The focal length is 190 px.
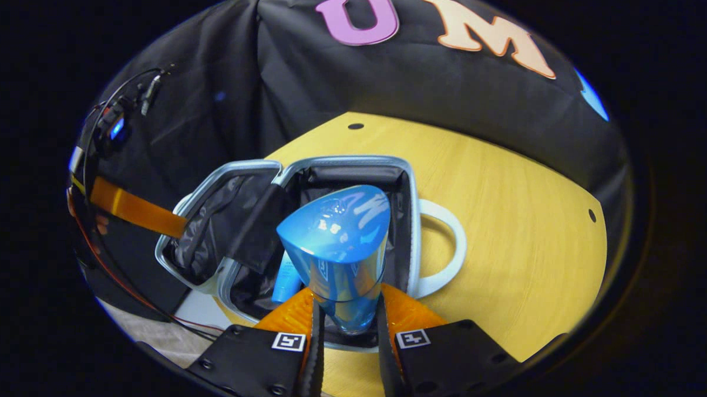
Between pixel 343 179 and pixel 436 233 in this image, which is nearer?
pixel 436 233

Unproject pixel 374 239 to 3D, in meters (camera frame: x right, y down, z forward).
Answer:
(0.008, 0.017, 0.067)

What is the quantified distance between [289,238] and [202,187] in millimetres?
417

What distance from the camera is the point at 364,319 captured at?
0.338ft

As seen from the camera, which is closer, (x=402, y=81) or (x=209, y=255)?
(x=209, y=255)

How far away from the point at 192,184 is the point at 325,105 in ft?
2.433

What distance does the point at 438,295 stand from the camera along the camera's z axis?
0.215 meters

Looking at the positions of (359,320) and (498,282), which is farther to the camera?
(498,282)

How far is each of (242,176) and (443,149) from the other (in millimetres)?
529

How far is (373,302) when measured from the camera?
0.094m

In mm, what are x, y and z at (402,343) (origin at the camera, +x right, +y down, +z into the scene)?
(22, 69, 55)

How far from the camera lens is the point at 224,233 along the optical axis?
0.865 feet

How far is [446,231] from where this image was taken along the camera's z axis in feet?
0.955

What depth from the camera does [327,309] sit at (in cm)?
9.1

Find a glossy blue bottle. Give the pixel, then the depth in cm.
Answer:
(339, 251), 6.1 cm

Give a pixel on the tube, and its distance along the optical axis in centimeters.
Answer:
[287,281], 21.5 centimeters

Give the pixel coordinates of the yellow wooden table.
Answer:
(531, 234)

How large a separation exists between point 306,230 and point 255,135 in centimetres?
97.3

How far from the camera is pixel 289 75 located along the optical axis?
67.1 cm

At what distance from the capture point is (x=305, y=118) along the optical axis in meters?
0.895
